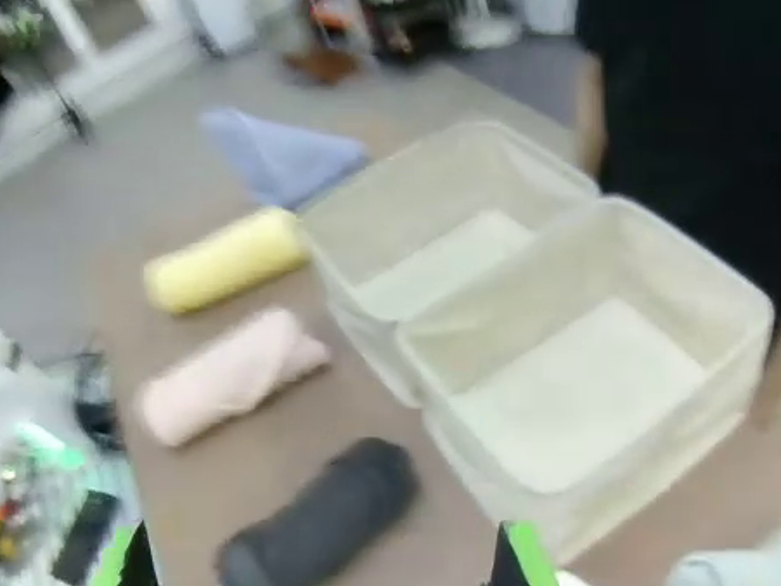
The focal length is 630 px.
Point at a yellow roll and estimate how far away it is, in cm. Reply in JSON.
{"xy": [258, 248], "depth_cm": 84.1}
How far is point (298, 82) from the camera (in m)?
3.23
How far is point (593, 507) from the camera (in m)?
0.45
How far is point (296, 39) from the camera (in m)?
3.64
